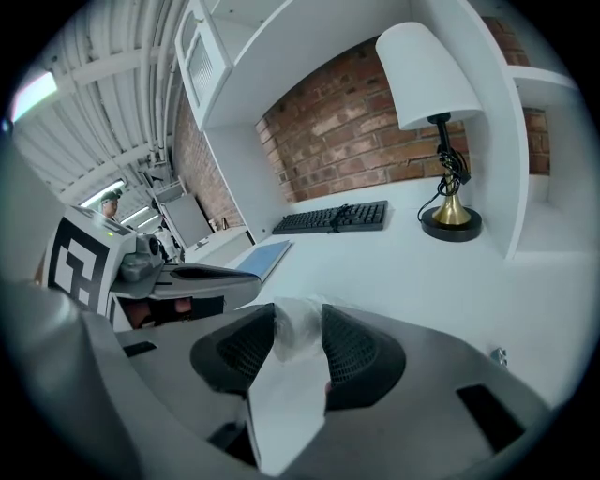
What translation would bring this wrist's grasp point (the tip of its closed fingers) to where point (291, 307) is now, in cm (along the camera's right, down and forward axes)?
(0.1, 0.6, 0.4)

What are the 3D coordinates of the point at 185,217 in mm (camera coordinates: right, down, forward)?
(-1865, -300, 1979)

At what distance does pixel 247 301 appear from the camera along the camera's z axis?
0.438 ft

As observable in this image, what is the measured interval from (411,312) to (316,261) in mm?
206

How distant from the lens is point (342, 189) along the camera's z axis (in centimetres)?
54.1

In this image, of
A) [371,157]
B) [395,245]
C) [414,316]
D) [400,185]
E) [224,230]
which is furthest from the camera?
[224,230]

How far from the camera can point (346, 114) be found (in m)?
0.375

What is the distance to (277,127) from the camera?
1.837 feet

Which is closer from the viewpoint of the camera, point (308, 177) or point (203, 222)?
point (308, 177)

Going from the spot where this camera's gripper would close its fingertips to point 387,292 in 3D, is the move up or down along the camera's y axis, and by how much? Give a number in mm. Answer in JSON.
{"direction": "down", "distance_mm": 26}

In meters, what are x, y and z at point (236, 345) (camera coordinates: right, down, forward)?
(-0.032, 0.057, 0.060)

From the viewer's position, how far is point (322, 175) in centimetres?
56.5

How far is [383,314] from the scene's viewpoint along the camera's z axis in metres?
0.146

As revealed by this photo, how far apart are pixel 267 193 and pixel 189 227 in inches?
86.24

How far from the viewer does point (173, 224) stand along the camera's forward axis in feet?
6.083

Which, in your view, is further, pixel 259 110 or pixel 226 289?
pixel 259 110

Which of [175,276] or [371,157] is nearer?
[175,276]

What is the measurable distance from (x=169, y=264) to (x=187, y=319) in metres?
0.067

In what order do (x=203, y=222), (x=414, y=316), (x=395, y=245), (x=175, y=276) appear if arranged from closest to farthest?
1. (x=175, y=276)
2. (x=414, y=316)
3. (x=395, y=245)
4. (x=203, y=222)

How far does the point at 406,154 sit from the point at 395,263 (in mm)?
361

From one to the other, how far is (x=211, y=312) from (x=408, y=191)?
1.596ft

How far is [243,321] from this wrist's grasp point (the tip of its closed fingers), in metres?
0.042

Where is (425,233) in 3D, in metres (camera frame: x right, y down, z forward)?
(0.260, -0.004, 0.233)

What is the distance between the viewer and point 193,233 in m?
2.075

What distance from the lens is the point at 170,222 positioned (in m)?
1.830

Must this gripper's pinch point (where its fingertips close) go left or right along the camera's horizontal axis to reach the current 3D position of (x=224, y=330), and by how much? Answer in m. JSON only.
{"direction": "left", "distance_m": 0.031}

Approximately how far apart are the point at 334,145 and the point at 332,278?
473mm
